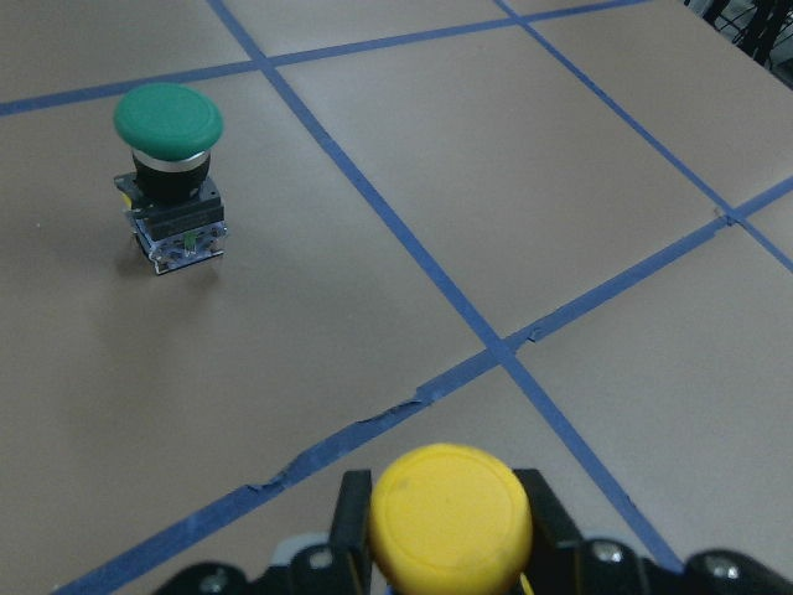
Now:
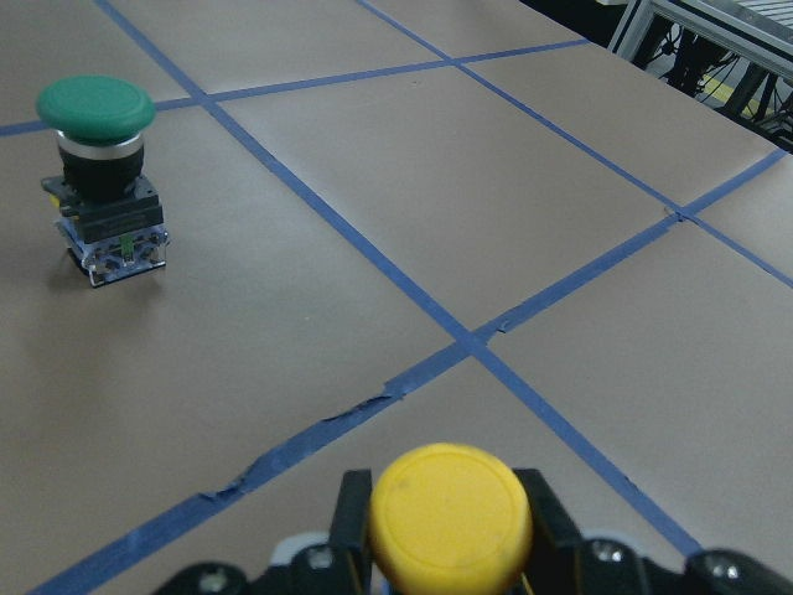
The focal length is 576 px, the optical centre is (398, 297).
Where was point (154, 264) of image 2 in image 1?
[213, 253]
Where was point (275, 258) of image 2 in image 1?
[324, 250]
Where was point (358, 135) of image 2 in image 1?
[413, 111]
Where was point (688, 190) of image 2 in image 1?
[743, 187]
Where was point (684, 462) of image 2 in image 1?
[686, 486]
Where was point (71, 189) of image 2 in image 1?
[141, 190]
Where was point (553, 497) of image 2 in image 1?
on the gripper
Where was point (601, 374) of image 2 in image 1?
[621, 392]
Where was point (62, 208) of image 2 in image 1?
[133, 210]
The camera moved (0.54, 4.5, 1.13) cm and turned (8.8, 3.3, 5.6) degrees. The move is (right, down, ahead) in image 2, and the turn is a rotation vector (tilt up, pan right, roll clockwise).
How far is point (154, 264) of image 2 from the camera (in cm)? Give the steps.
Match in image 1: (213, 253)
Lens distortion: small
With the camera's turn undone = (213, 253) rotated by (-8.8, -3.3, -5.6) degrees = (176, 362)
Disparity in y = 362 - 264 = 98 px
Pixels from centre = 362 - 297 = 65 px
Depth = (focal length · move down - pixels from centre · move ahead) / disparity = (576 · 4.5 - 65 · 1.13) / 98 = (2592 - 73.45) / 98 = 2518.55 / 98 = 25.7 cm
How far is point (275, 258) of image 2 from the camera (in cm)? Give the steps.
Match in image 1: (324, 250)
Lens distortion: small
With the camera's turn undone = (324, 250) rotated by (-8.8, -3.3, -5.6) degrees = (290, 348)
Disparity in y = 348 - 258 = 90 px
Pixels from centre = 348 - 297 = 51 px
Depth = (focal length · move down - pixels from centre · move ahead) / disparity = (576 · 4.5 - 51 · 1.13) / 90 = (2592 - 57.63) / 90 = 2534.37 / 90 = 28.2 cm
